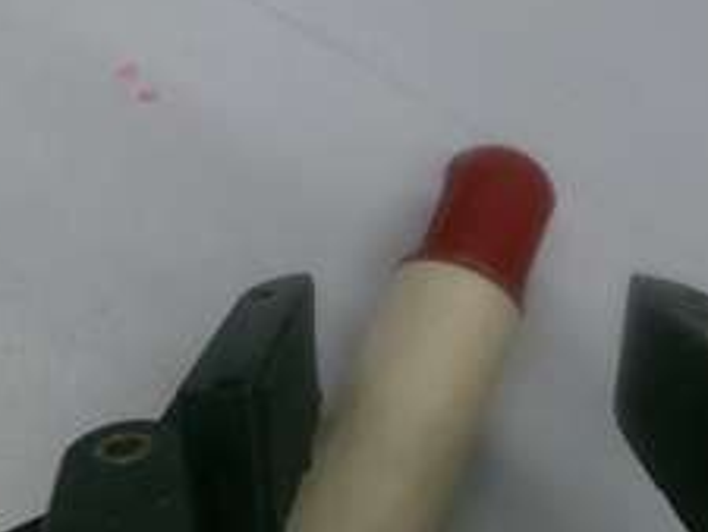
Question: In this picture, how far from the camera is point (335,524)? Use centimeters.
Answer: 8.1 cm

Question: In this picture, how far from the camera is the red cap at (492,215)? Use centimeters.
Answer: 11.5 cm

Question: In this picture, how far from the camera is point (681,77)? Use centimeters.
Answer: 17.4 cm

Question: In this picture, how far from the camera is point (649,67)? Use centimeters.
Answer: 17.3 cm

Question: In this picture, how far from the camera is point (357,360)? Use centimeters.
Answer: 9.5 cm

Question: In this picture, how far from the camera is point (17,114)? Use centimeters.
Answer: 13.0 cm

